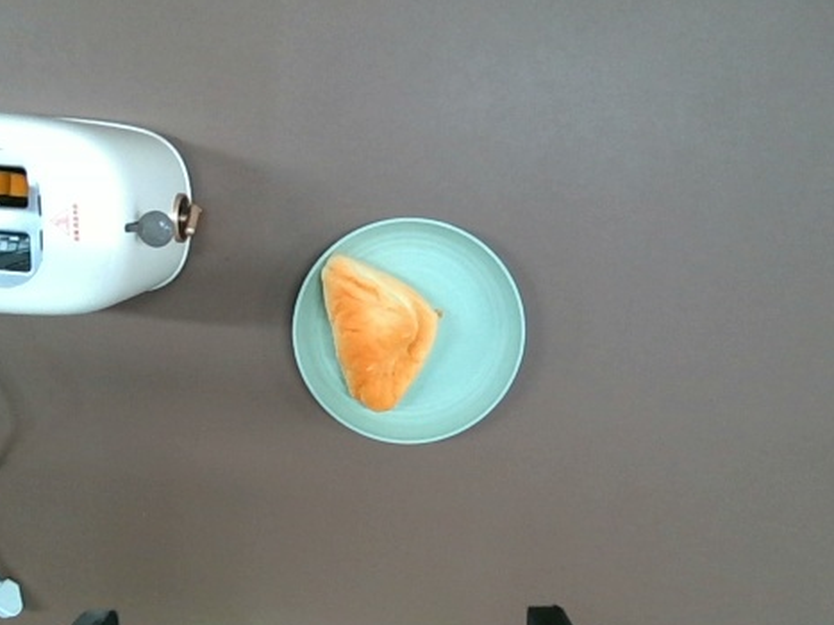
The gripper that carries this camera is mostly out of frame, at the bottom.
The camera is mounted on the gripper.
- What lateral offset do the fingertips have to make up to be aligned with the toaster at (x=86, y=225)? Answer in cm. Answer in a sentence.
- The arm's lateral step to align the jaws with the toaster at (x=86, y=225) is 17.7 centimeters left.
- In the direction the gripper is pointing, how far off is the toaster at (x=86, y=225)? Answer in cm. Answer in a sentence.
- For the fingertips to be even with the toaster at (x=86, y=225), the arm must advance 30.2 centimeters.
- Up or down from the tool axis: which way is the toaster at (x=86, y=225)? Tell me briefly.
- You'd move up.
